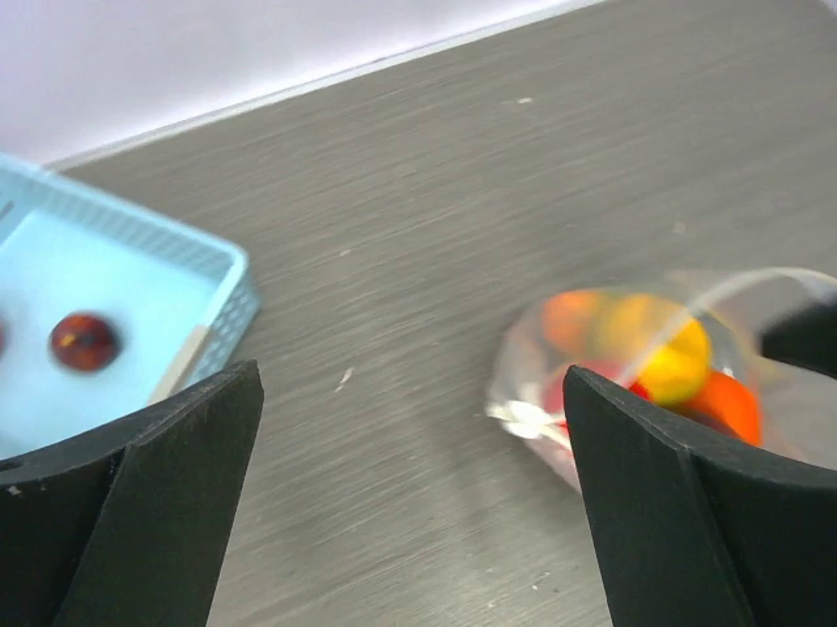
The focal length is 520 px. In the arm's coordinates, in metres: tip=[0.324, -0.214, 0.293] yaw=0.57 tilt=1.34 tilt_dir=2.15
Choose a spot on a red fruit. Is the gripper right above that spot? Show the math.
Red fruit: pixel (83, 340)
Going straight down, the gripper lands at: (420, 494)
Error right in the image ≈ -0.270 m
Error up in the image ≈ 0.110 m
Image right, in the arm's axes = (cos(yaw), sin(yaw)) = (cos(0.57), sin(0.57)) = (0.842, 0.540)
Image up, in the arm's axes = (-sin(yaw), cos(yaw)) = (-0.540, 0.842)
Move = error right × image right + error up × image up = -0.270 × (0.842, 0.540) + 0.110 × (-0.540, 0.842) = (-0.287, -0.053) m
New position = tip + move = (0.324, -0.214) + (-0.287, -0.053) = (0.037, -0.267) m
Distance to move = √((-0.287)² + (-0.053)²) = 0.292 m
Lined up (within 0.02 m)? 0.292 ≥ 0.02, so no
